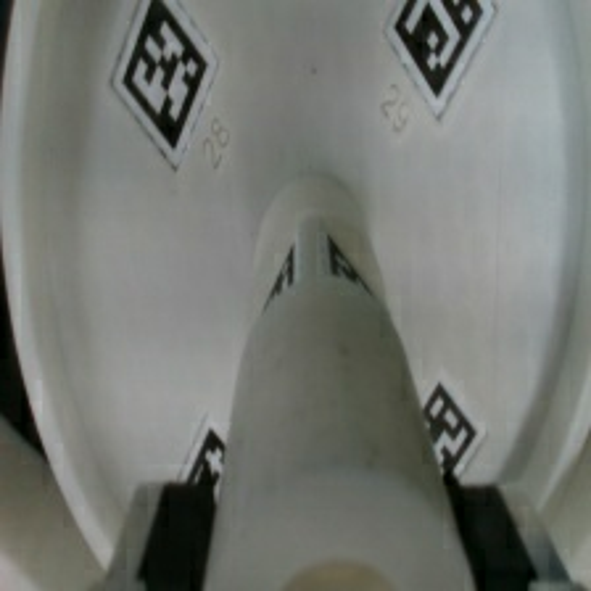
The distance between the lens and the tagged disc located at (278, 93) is 13.6 cm.
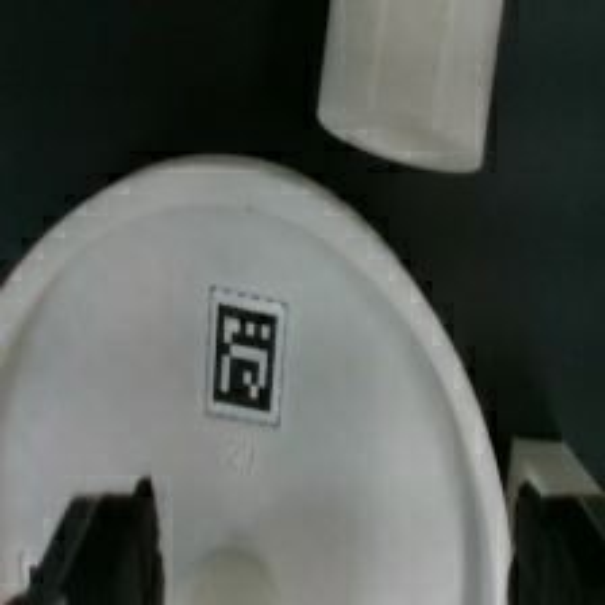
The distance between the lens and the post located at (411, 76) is 10.0 cm.
